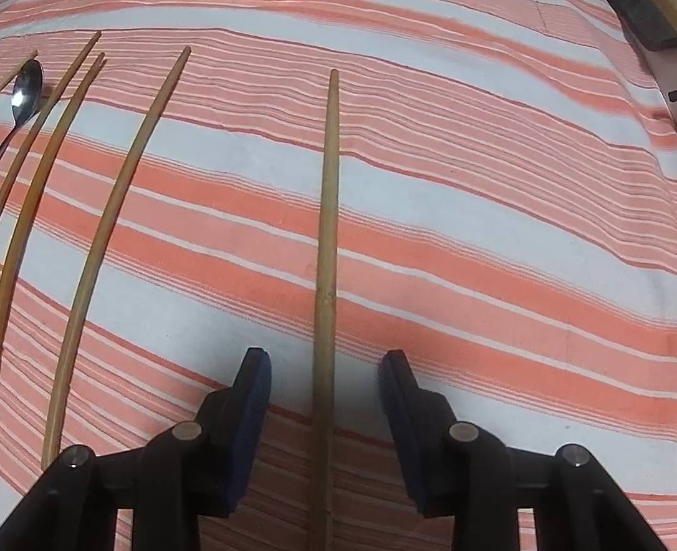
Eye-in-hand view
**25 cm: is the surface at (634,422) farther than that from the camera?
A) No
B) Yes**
A

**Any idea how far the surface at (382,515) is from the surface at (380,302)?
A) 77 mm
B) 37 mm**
A

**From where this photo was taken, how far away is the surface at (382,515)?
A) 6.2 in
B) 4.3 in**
B

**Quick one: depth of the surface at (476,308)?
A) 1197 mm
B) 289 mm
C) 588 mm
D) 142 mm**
D

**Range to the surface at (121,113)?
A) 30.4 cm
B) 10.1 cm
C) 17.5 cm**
C

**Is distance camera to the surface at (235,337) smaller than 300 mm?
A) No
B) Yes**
B

